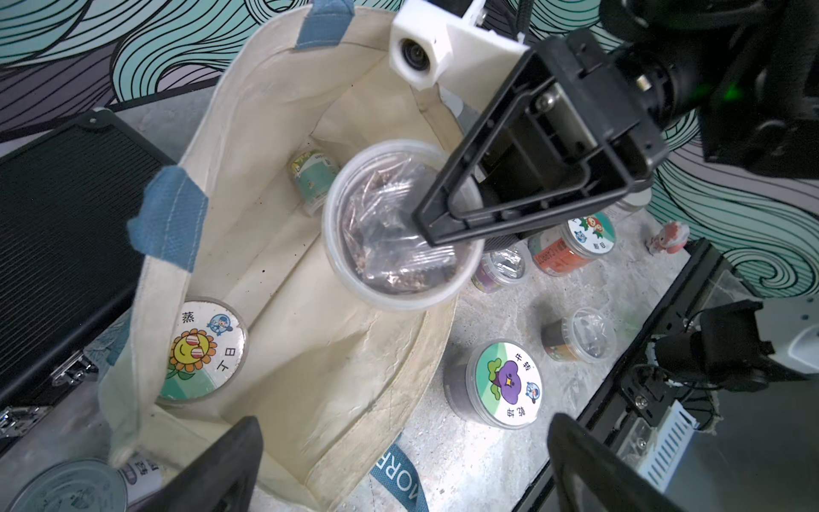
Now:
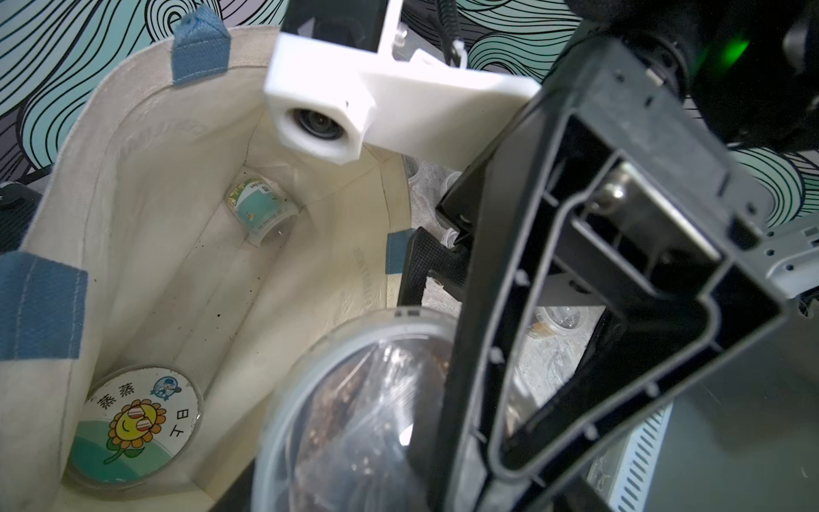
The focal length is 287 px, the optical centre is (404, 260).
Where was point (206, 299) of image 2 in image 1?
[255, 253]
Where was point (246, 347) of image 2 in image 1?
[285, 306]
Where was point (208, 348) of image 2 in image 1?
[251, 299]
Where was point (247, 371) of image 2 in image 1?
[282, 328]
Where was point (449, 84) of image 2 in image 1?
moved
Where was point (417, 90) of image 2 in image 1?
moved
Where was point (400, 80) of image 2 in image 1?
moved
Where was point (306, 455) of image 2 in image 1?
moved
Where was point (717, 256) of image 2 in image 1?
moved
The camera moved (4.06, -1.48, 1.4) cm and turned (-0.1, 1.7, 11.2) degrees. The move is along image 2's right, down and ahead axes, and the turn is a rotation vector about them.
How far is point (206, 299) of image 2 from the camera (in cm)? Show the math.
Match in image 1: (255, 253)
Lens distortion: small
Corrected for the turn = (255, 253) rotated by (0.1, -1.7, -11.2) degrees = (246, 283)
Parallax in x = 246 - 206 = 40 px
Pixels from centre = 246 - 404 = -158 px
Depth = (focal length · move right - pixels from centre · move ahead) / parallax = (287 · 4.06 - (-158) · 1.4) / 40 = (1165.22 - (-221.2)) / 40 = 1386.42 / 40 = 34.7 cm
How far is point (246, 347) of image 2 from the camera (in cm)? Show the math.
Match in image 1: (285, 306)
Lens distortion: small
Corrected for the turn = (285, 306) rotated by (0.1, -1.7, -11.2) degrees = (286, 329)
Parallax in x = 286 - 246 = 40 px
Pixels from centre = 286 - 404 = -118 px
Depth = (focal length · move right - pixels from centre · move ahead) / parallax = (287 · 4.06 - (-118) · 1.4) / 40 = (1165.22 - (-165.2)) / 40 = 1330.42 / 40 = 33.3 cm
